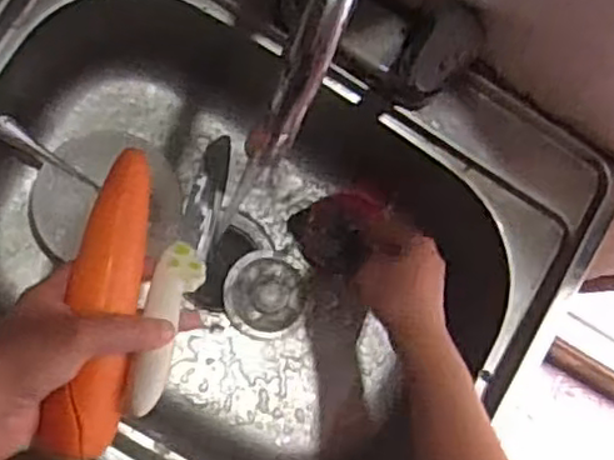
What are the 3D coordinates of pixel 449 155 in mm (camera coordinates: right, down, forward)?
(117, -61, 679)

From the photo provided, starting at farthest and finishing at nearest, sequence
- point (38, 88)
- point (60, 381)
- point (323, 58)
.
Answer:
point (38, 88) → point (60, 381) → point (323, 58)

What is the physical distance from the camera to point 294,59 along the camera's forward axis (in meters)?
0.375

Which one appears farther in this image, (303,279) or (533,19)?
(303,279)

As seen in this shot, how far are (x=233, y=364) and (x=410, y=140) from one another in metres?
0.270

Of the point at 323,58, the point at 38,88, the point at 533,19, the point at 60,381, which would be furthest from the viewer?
the point at 38,88

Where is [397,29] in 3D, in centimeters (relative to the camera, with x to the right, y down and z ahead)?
(7.0, -15.7, 64.1)

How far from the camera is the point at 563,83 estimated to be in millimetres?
646

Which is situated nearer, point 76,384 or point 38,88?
point 76,384

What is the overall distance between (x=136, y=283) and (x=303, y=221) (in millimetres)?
334

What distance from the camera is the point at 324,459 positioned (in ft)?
2.499

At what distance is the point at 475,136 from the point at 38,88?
15.27 inches

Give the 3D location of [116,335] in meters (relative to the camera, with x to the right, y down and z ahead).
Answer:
(-0.102, 0.057, 0.427)

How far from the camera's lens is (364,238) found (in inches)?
29.27

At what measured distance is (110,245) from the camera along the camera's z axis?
45.1 centimetres

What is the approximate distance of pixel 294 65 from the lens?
14.79 inches

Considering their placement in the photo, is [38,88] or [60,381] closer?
[60,381]

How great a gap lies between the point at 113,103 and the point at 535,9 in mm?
389

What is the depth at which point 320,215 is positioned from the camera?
76.6 cm

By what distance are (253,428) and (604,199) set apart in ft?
1.225

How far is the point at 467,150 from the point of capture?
2.205 ft

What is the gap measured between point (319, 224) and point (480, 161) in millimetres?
169

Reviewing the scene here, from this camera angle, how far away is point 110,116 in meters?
0.759
